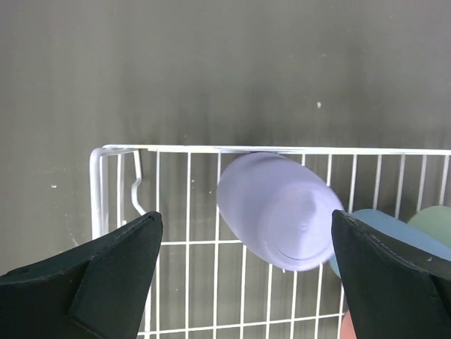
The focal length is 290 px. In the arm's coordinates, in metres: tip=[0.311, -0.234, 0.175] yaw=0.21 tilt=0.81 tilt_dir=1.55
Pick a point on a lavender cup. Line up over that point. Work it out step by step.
Lavender cup: at (280, 220)
Where the gripper would land: (236, 209)
Gap right in the picture: about 0.020 m
Gap up in the picture: about -0.003 m
Picture right, in the arm's axes = (cos(yaw), sin(yaw)) = (cos(0.21), sin(0.21)) = (0.978, 0.208)
Picture up, in the arm's axes = (-sin(yaw), cos(yaw)) = (-0.208, 0.978)
Move = gap right * picture right + gap up * picture up = 0.020 * (0.978, 0.208) + (-0.003) * (-0.208, 0.978) = (0.020, 0.001) m
Target = tip + move = (0.311, -0.234) + (0.020, 0.001) = (0.331, -0.233) m
Distance to move = sqrt(0.020^2 + 0.001^2) = 0.02002 m
Already lined up (within 0.02 m)? 0.02002 >= 0.02, so no
